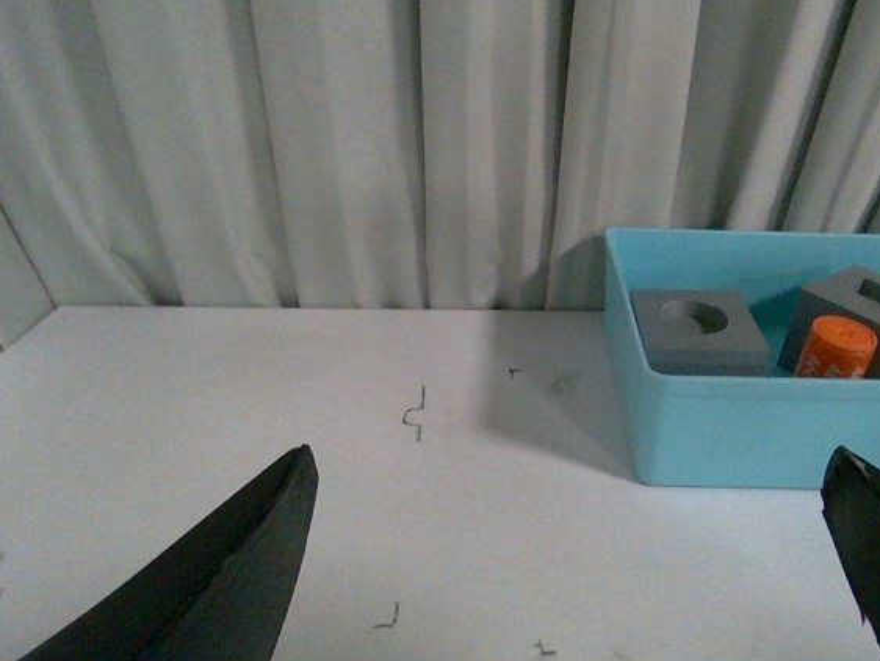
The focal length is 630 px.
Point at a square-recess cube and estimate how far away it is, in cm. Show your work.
Location: (697, 332)
Endpoints: (639, 332), (760, 332)
Span in pixels = 760 - 639 = 121 px
Real span ≈ 9.0 cm
Distance from the camera = focal length · real span / span in pixels = 630 · 9.0 / 121 = 46.9 cm
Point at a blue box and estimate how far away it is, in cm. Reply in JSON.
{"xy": [732, 431], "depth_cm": 41.3}
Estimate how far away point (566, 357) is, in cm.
58.2
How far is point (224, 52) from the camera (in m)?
0.509
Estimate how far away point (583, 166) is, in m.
0.551
